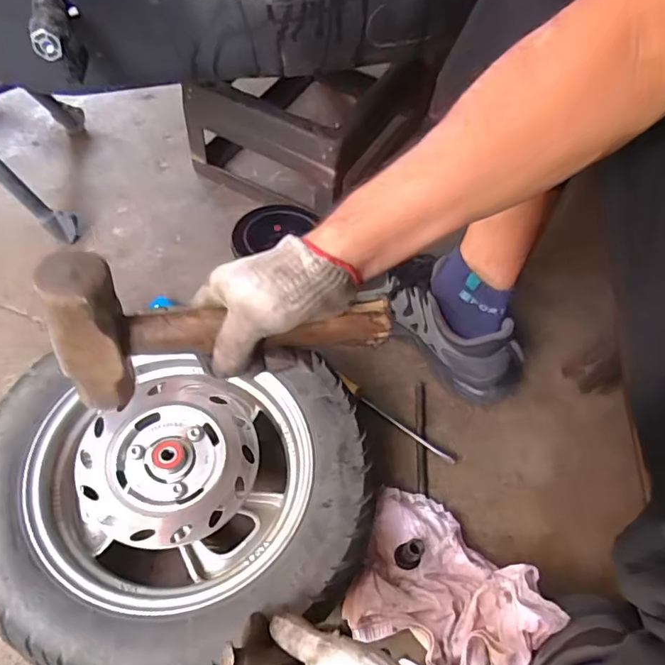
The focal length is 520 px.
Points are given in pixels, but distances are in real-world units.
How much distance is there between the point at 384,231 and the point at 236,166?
61.2 cm

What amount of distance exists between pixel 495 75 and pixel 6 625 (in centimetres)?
55.3

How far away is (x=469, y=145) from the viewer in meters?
0.355

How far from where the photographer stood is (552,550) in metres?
0.553

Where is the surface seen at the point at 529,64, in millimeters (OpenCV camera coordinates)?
(117, -157, 339)

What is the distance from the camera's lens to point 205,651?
0.390m

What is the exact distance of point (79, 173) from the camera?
2.907 feet

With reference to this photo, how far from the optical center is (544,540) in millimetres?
563

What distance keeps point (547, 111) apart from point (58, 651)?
528 mm

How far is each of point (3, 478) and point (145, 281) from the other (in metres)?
0.349

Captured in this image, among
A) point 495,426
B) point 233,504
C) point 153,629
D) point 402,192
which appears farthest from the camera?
point 495,426

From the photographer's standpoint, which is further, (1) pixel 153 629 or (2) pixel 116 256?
(2) pixel 116 256

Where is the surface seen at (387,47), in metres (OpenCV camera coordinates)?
(0.057, -0.295, 0.597)

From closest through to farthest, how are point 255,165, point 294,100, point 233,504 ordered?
1. point 233,504
2. point 255,165
3. point 294,100

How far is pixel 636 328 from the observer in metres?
0.456

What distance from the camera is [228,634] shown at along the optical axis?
1.310 feet

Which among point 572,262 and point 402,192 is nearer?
point 402,192

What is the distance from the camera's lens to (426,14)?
57.5cm

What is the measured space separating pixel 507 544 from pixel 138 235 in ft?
2.197

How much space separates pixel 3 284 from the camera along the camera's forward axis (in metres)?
0.737

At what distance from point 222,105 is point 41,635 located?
26.32 inches

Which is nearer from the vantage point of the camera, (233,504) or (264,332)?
(264,332)

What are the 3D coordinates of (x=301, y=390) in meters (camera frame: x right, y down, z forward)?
(-0.033, 0.063, 0.538)
